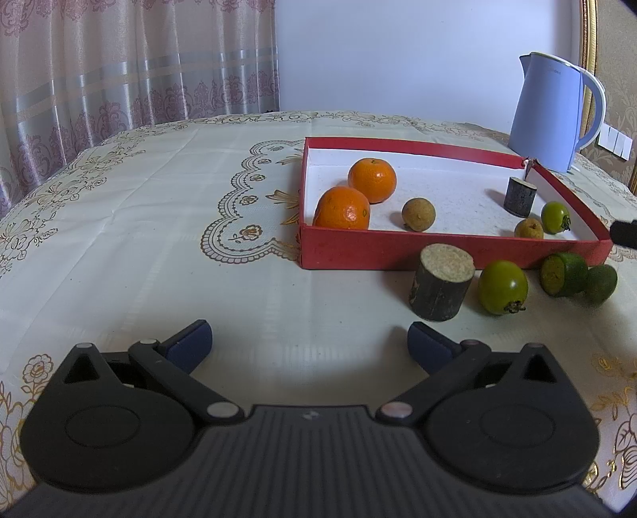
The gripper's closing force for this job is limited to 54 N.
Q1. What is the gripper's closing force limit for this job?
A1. The closing force limit is 54 N.

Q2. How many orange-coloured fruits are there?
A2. There are two orange-coloured fruits.

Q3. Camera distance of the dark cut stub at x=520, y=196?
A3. About 25.0 centimetres.

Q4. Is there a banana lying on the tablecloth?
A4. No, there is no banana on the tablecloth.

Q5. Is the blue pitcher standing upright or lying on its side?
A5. The blue pitcher is standing upright.

